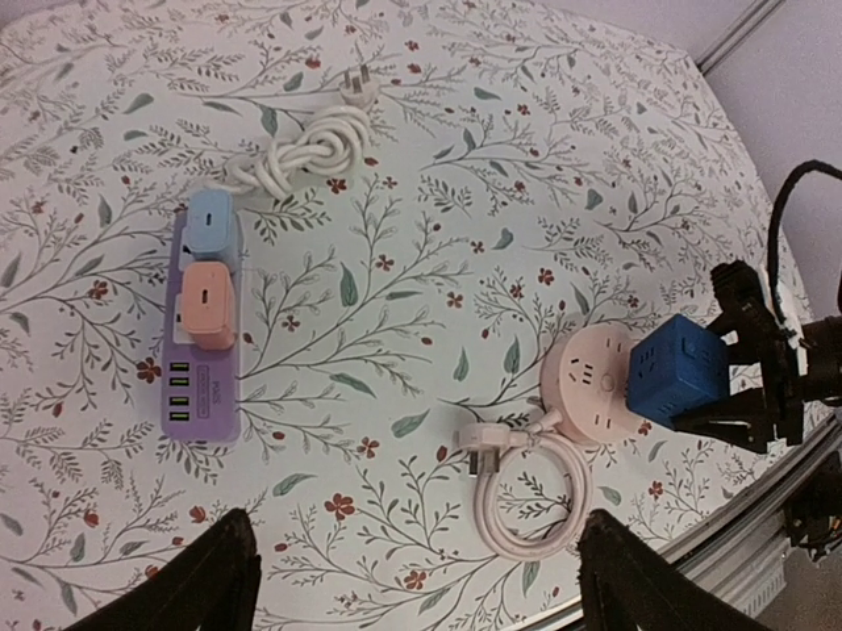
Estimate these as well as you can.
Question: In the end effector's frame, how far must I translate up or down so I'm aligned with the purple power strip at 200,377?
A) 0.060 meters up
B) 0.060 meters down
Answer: B

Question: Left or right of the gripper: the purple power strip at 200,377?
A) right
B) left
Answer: B

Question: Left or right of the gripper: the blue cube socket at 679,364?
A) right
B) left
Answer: A

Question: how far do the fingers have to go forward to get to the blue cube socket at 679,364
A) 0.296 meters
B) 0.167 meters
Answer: B

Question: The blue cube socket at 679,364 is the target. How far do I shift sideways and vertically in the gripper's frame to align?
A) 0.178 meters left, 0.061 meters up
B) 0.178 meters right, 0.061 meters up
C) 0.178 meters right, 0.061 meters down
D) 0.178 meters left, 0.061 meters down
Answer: C

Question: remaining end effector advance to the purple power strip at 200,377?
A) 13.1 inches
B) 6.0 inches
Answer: B

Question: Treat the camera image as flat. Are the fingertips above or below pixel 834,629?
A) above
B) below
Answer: A

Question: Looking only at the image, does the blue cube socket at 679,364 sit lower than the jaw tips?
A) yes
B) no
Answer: B

